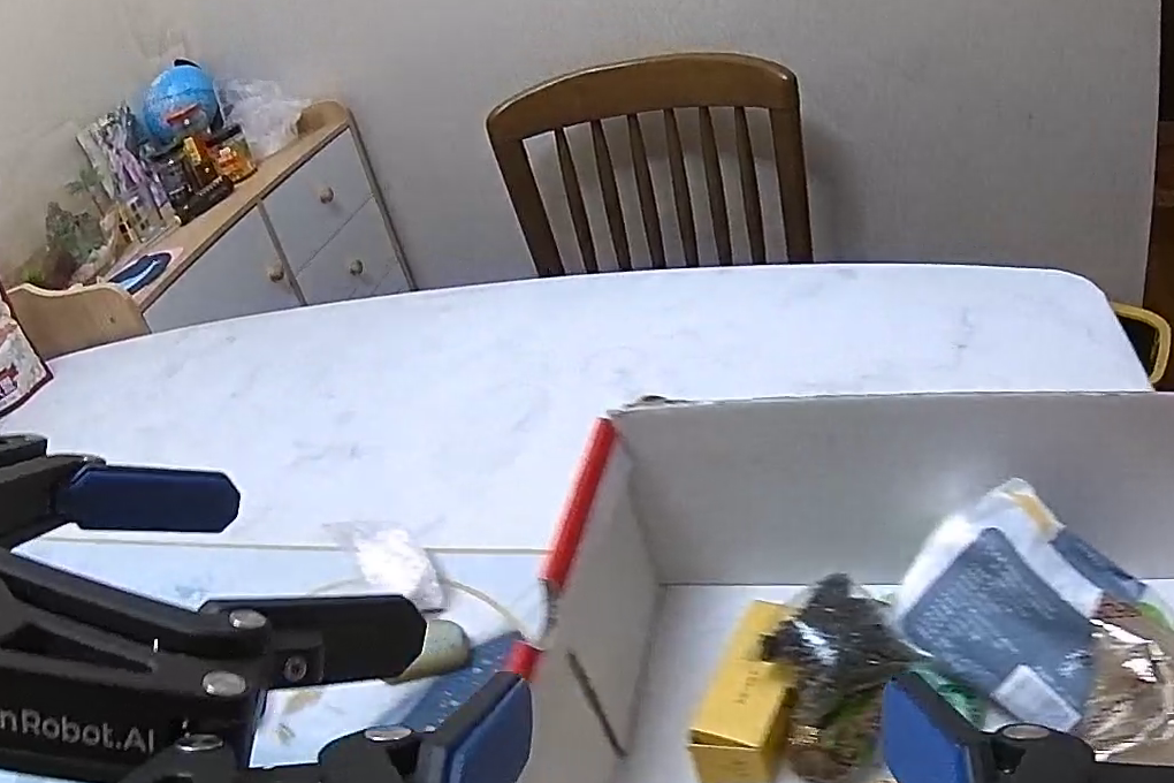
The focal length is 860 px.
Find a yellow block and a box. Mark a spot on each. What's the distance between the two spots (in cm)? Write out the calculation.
Yellow block: at (738, 731), depth ≈ 32.3 cm
Box: at (700, 508), depth ≈ 38.7 cm
Difference across the image ≈ 8.6 cm
Depth difference = 38.7 − 32.3 = 6.4 cm
Distance = √(difference across the image² + depth difference²) = √(8.6² + 6.4²) = 10.7 cm
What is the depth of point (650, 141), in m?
1.182
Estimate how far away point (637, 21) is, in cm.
112.4
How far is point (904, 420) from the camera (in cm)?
34.1
